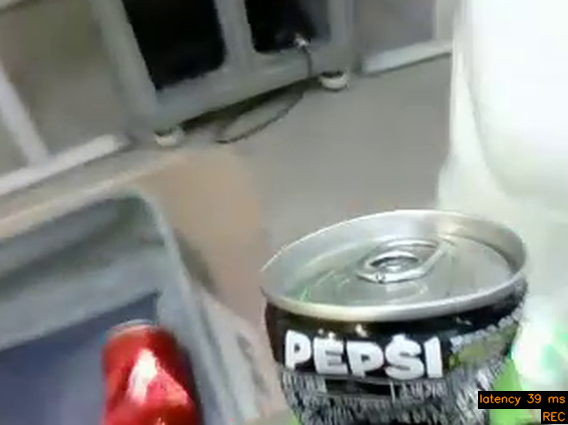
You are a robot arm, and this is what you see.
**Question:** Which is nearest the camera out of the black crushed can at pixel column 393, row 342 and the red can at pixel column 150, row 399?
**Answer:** The black crushed can

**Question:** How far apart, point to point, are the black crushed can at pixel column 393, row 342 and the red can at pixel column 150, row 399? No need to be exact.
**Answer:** 30 cm

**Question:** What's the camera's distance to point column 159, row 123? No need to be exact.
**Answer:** 172 cm

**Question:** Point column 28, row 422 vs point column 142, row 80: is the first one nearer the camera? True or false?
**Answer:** True

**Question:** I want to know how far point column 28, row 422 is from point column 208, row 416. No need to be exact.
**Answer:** 13 cm

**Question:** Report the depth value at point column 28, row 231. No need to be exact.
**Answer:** 42 cm

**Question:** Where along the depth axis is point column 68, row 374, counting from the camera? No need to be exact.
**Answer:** 45 cm

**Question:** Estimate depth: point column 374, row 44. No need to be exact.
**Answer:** 192 cm

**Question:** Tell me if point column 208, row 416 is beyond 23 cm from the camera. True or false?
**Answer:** True

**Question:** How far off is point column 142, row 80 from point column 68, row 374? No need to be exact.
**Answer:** 124 cm

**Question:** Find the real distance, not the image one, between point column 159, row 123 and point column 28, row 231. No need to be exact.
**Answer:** 133 cm

